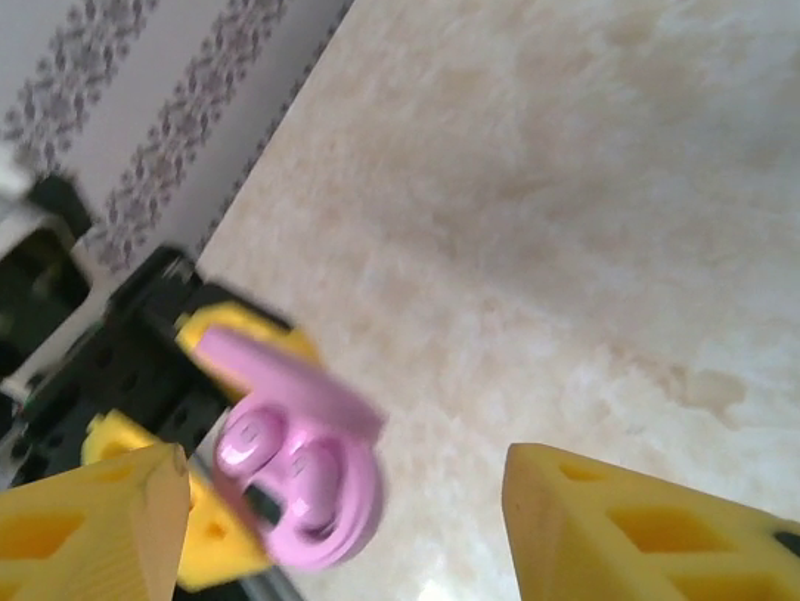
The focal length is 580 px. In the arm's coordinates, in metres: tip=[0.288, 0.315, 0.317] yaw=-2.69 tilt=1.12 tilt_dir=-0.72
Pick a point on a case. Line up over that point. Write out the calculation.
Case: pixel (298, 461)
Spot straight below the gripper: (705, 549)
Gap right in the image: about -0.049 m
Gap up in the image: about 0.013 m
Image right, in the arm's axes = (cos(yaw), sin(yaw)) = (cos(-2.69), sin(-2.69)) = (-0.900, -0.436)
Image up, in the arm's axes = (-sin(yaw), cos(yaw)) = (0.436, -0.900)
Move = gap right * image right + gap up * image up = -0.049 * (-0.900, -0.436) + 0.013 * (0.436, -0.900) = (0.050, 0.010) m
New position = tip + move = (0.288, 0.315) + (0.050, 0.010) = (0.338, 0.325) m
Distance to move = sqrt(0.050^2 + 0.010^2) = 0.051 m
Lined up before moving (within 0.02 m)? 0.051 >= 0.02, so no
